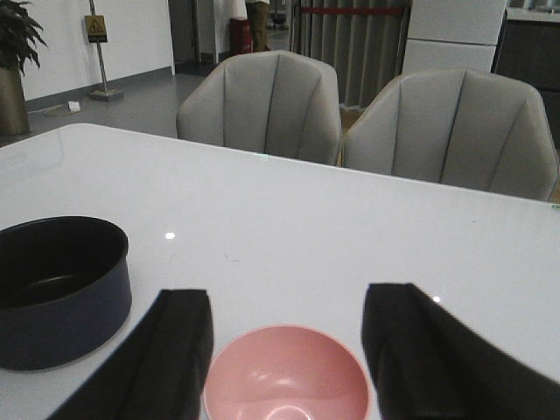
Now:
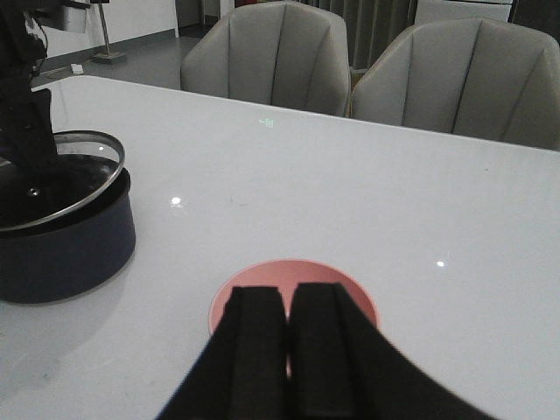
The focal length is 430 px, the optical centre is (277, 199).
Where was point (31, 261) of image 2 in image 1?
[32, 329]
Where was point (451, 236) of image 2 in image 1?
[440, 292]
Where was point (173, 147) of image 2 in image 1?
[170, 199]
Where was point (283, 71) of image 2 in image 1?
[277, 117]
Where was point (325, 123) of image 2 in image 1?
[317, 173]
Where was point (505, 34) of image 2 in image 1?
[489, 84]
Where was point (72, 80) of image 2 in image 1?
[71, 128]
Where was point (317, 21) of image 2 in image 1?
[308, 71]
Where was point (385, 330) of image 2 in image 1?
hidden
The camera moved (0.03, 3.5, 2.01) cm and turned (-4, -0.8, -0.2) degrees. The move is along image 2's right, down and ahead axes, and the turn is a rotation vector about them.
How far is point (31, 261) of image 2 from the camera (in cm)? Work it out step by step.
Match in image 1: (32, 329)
Lens distortion: small
Without the rotation = (32, 329) rotated by (4, 0.8, 0.2) degrees = (44, 295)
Parallax in y = 295 − 261 = 34 px
Pixels from centre = 295 − 199 = 96 px
Depth = (focal length × move down − pixels from centre × move ahead) / parallax = (430 × 3.5 − 96 × 2.01) / 34 = (1505 − 192.96) / 34 = 1312.04 / 34 = 38.6 cm
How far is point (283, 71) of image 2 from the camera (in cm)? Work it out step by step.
Match in image 1: (277, 117)
Lens distortion: small
Without the rotation = (277, 117) rotated by (4, 0.8, 0.2) degrees = (283, 85)
Parallax in y = 85 − 71 = 14 px
Pixels from centre = 85 − 199 = -114 px
Depth = (focal length × move down − pixels from centre × move ahead) / parallax = (430 × 3.5 − (-114) × 2.01) / 14 = (1505 − (-229.14)) / 14 = 1734.14 / 14 = 123.9 cm
